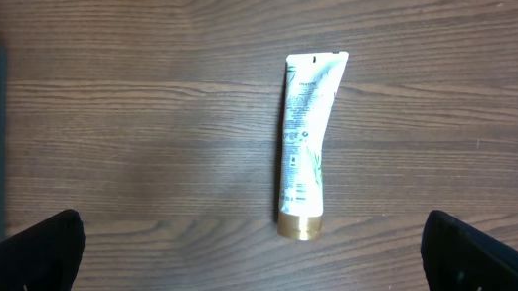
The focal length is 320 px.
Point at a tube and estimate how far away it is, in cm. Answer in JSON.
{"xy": [315, 69], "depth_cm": 37.3}
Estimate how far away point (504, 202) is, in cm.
40.5
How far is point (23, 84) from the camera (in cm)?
37.9
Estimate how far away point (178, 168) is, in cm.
38.0
